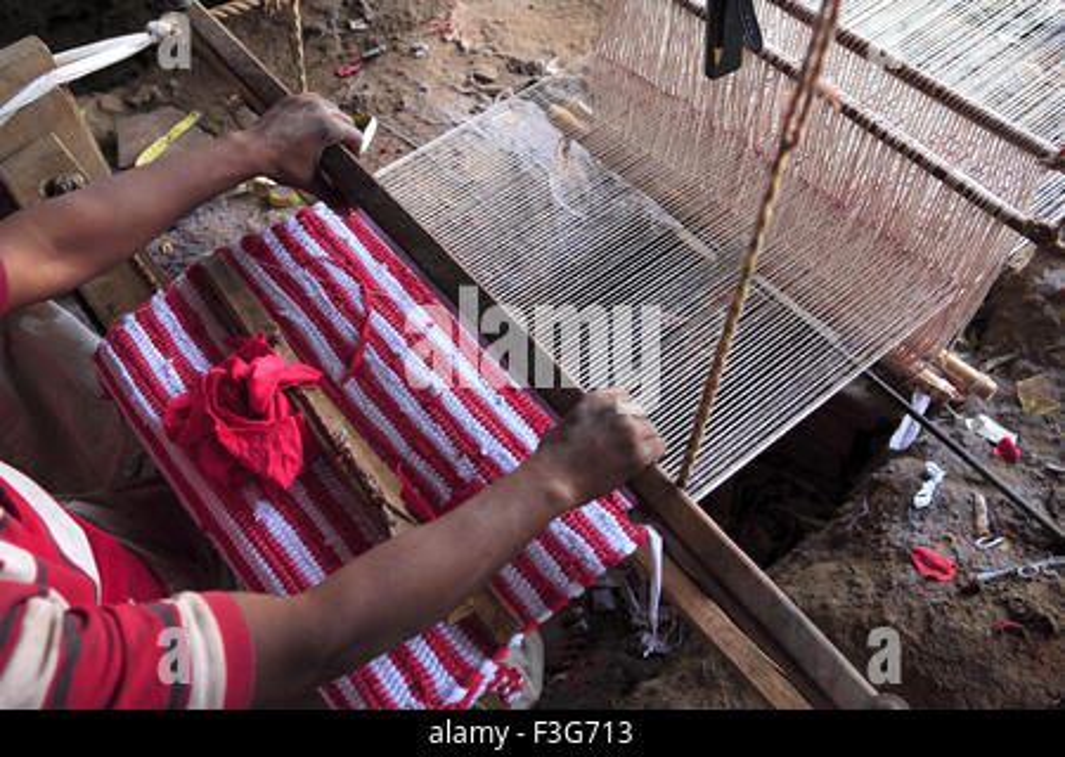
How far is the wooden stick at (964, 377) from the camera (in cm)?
216.4
